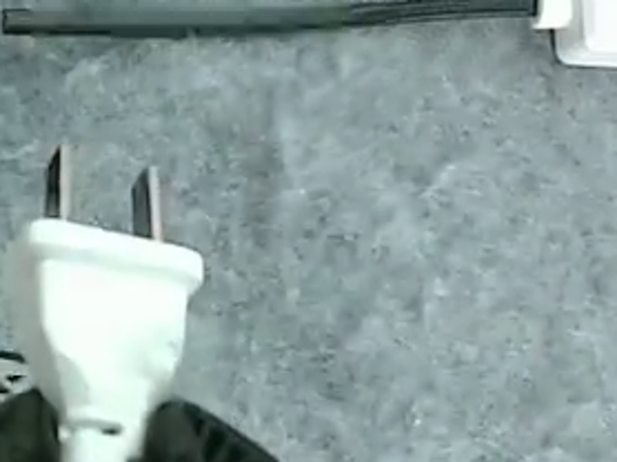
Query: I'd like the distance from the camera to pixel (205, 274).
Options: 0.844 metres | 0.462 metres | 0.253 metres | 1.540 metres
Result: 0.253 metres
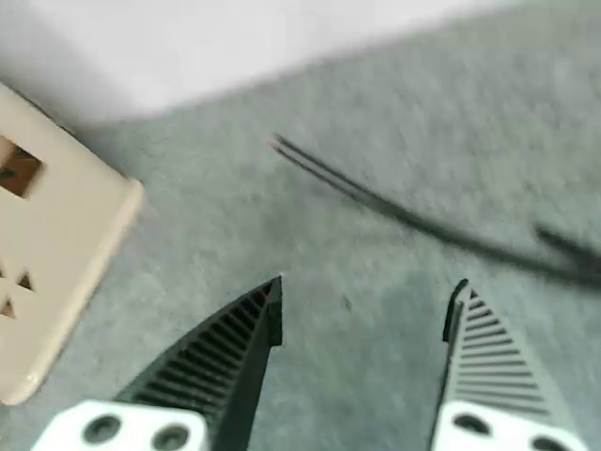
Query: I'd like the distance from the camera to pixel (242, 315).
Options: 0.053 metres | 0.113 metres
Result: 0.113 metres
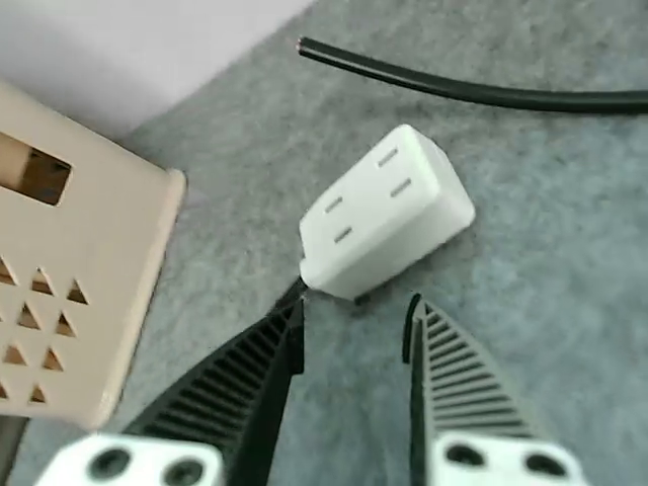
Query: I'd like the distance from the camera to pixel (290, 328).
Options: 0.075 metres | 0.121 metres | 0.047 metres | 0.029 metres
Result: 0.121 metres
